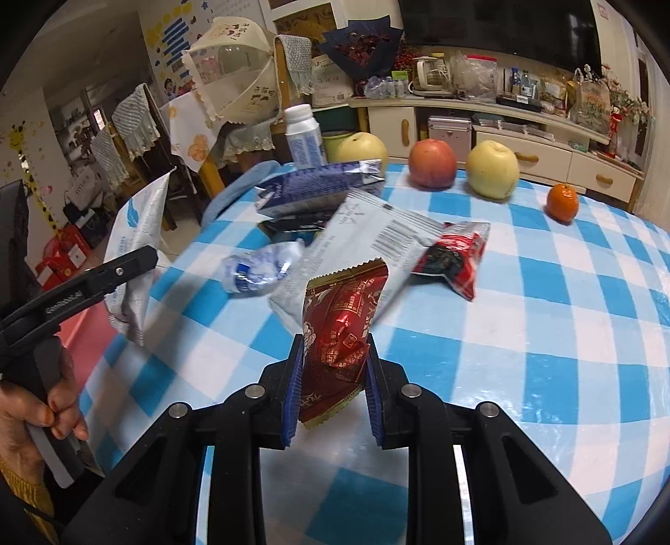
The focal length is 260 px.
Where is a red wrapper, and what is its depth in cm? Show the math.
Pixel: (340, 301)
Endpoints: (303, 334), (368, 349)
Size in pixels = sqrt((368 - 303)^2 + (349 - 334)^2) = 67 px
Physical size ≈ 2.9 cm
Depth = focal length * physical size / size in pixels = 260 * 2.9 / 67 = 11.3 cm
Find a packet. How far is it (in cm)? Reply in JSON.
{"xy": [454, 258], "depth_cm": 19.4}
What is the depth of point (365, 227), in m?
0.207
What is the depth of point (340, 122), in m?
1.302
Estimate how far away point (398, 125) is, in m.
1.130
